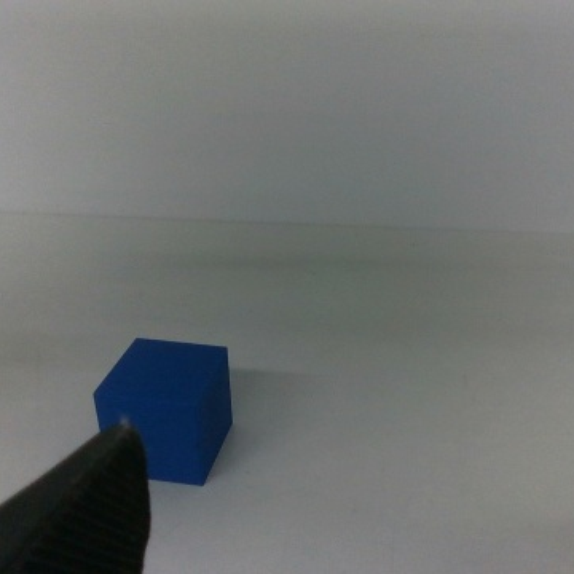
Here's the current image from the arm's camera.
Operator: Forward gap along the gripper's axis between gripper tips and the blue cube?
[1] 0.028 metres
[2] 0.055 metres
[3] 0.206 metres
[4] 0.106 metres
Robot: 3
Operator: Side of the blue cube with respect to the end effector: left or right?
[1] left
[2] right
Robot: 1
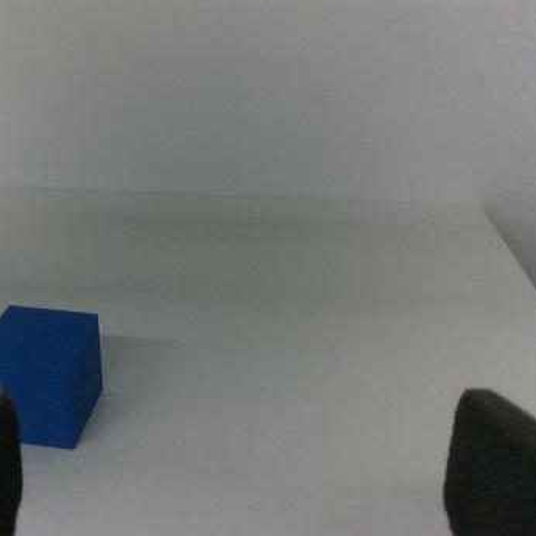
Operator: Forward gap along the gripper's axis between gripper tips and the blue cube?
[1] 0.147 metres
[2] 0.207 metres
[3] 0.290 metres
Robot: 2
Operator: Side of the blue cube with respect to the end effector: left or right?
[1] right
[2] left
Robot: 2
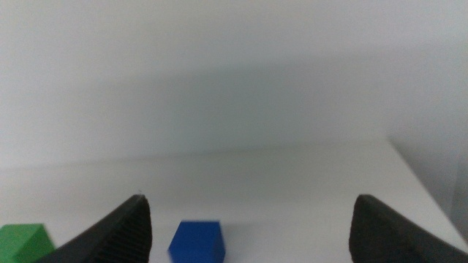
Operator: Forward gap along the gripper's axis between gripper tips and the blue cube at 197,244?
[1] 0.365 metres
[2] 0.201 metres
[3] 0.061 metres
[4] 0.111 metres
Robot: 2
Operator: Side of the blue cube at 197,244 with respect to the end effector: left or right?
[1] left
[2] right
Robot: 1
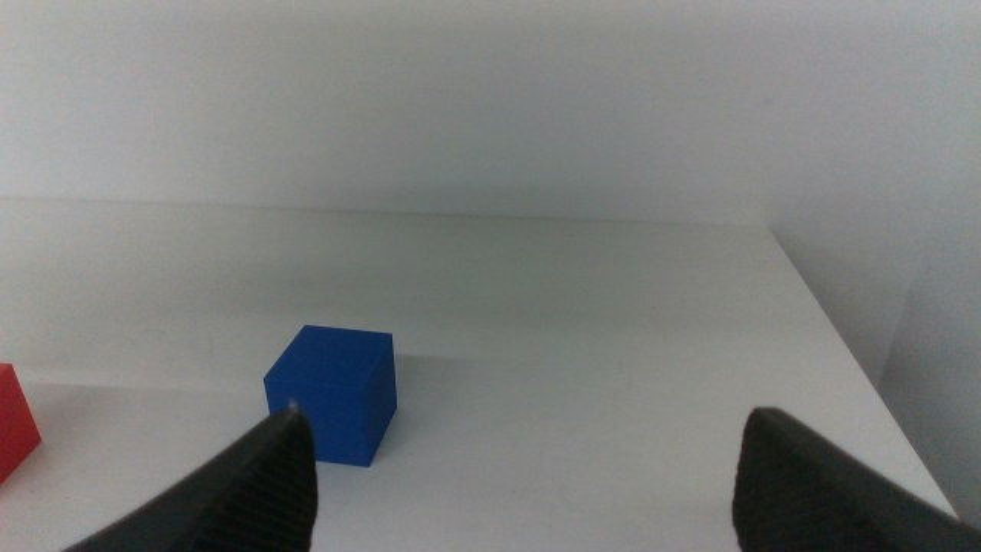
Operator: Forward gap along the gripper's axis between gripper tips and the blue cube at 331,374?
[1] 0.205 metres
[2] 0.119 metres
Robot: 1
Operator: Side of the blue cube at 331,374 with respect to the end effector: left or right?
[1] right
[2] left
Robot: 2
